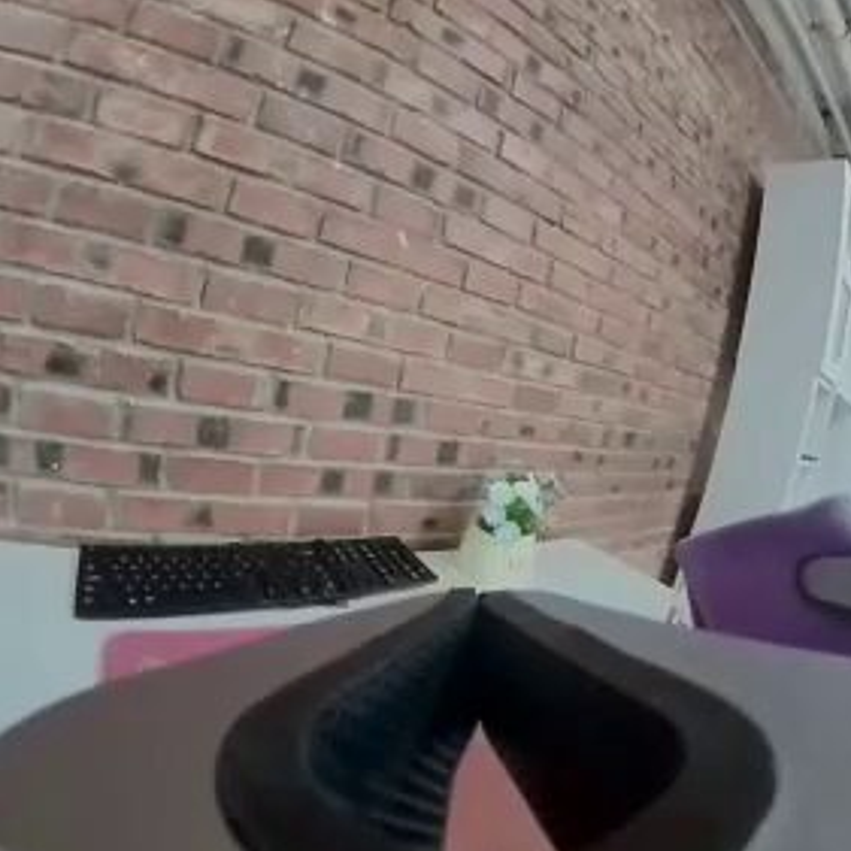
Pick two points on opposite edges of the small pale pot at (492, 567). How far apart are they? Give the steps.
Physical size ≈ 12.1 cm
Edge pixels: (458, 557), (534, 557)
Size in the image = 534 − 458 = 76 px
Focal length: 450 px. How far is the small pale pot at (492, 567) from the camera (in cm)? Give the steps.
Depth = focal length × physical size / size in the image = 450 × 12.1 / 76 = 71.6 cm
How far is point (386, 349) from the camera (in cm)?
66.3
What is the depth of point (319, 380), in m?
0.608
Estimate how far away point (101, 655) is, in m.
0.299
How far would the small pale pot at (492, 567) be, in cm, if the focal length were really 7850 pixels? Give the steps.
Depth = focal length × physical size / size in the image = 7850 × 12.1 / 76 = 1249.8 cm
